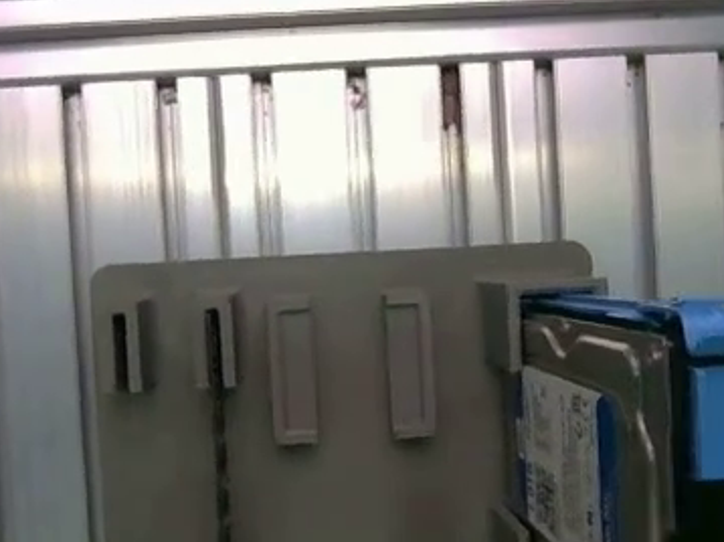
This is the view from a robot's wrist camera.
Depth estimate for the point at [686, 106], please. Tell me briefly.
Around 13.9in.
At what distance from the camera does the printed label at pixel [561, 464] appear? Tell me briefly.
10.4in or so.
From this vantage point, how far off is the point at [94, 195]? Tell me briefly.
13.0in, roughly.
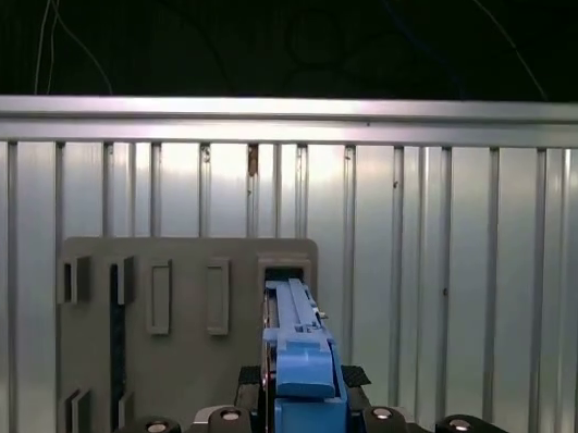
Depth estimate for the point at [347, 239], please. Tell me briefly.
Around 14.2in.
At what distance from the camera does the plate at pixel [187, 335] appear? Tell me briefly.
13.5in or so.
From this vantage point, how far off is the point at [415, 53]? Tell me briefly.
46.4in, roughly.
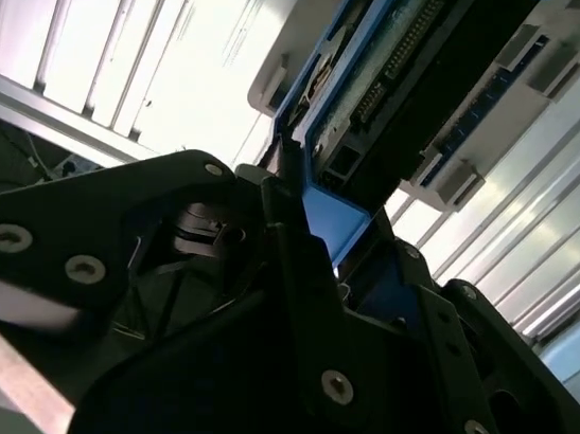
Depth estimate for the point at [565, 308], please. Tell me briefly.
Around 17.8in.
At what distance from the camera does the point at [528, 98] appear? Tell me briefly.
12.9in or so.
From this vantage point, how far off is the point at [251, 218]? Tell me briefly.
4.1in, roughly.
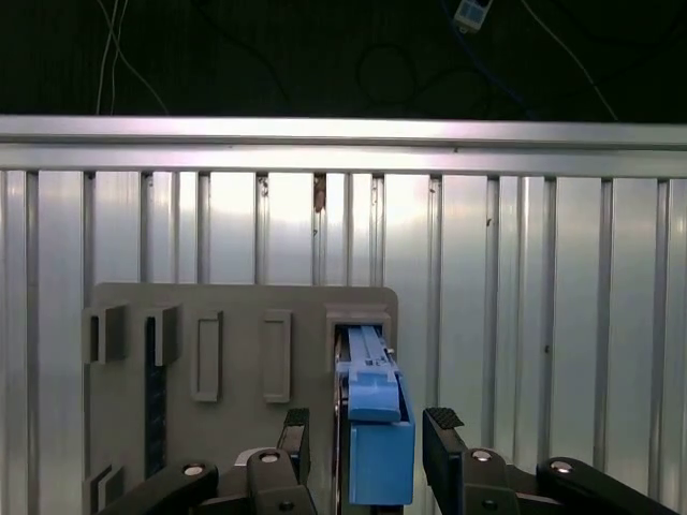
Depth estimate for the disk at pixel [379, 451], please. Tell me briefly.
Around 5.3in.
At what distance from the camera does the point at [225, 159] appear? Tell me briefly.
11.6in or so.
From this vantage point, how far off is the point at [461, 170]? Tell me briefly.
11.5in, roughly.
